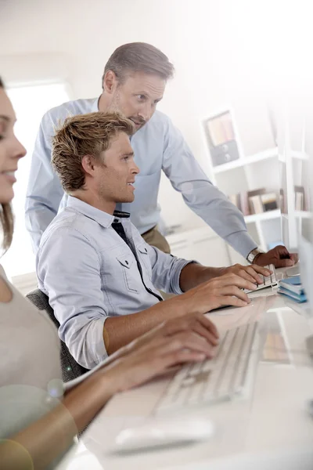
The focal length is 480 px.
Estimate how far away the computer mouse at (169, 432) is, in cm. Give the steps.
Endpoints: (114, 441), (214, 426)
Real size ≈ 8.3 cm
Size in the image = √((214 - 114)² + (441 - 426)²) = 101 px
Depth = focal length · real size / size in the image = 480 · 8.3 / 101 = 39.4 cm
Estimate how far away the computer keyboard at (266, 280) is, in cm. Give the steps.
Endpoints: (244, 290), (277, 282)
Real size ≈ 7.2 cm
Size in the image = √((277 - 244)² + (290 - 282)²) = 34 px
Depth = focal length · real size / size in the image = 480 · 7.2 / 34 = 101.6 cm
